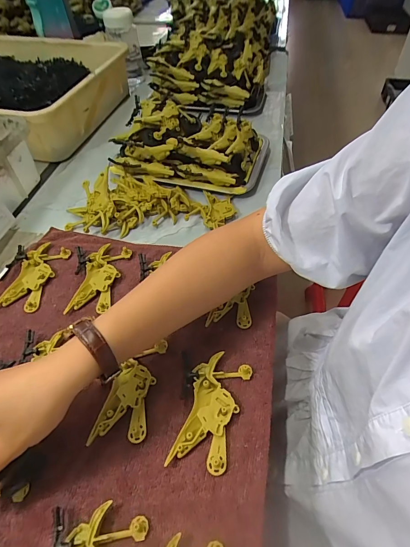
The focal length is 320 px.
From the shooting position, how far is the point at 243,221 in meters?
0.326

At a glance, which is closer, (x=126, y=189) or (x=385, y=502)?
(x=385, y=502)

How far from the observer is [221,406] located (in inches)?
11.91

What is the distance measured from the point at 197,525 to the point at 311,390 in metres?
0.187

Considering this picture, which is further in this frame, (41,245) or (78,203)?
(78,203)

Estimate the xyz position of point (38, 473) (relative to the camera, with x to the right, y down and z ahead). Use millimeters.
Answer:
(-138, 166, 279)

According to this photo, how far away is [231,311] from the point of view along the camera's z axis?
1.213 feet

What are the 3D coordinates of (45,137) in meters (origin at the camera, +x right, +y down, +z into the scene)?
(-0.266, -0.227, 0.541)

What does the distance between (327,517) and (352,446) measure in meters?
0.074

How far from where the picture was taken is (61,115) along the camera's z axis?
529 millimetres

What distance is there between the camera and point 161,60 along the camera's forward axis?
25.09 inches

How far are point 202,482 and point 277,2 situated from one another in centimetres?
126.6

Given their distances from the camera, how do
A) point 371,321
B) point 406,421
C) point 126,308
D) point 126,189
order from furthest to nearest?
point 126,189
point 126,308
point 371,321
point 406,421

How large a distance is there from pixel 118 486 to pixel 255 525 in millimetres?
112

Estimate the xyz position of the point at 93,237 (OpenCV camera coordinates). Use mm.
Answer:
(-157, -51, 463)

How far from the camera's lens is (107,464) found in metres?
0.281

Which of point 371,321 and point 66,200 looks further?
point 66,200

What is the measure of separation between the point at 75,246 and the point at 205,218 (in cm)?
18.3

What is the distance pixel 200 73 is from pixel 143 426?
0.641m

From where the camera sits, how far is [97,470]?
0.913 feet

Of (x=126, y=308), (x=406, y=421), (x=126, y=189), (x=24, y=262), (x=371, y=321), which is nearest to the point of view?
(x=406, y=421)

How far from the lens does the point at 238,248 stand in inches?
12.25

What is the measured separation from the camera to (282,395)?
16.50 inches
